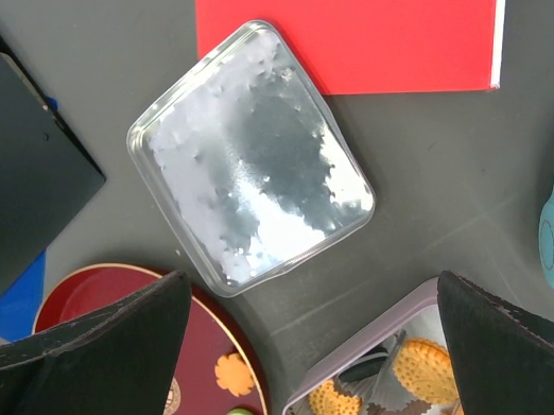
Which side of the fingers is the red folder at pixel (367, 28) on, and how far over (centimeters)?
Right by 3.6 centimeters.
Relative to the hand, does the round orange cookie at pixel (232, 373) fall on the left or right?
Left.
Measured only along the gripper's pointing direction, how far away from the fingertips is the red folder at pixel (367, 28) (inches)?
~8.5 inches.
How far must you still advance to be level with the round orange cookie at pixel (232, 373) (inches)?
~2.6 inches.
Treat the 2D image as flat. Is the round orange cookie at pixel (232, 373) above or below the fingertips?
Below.
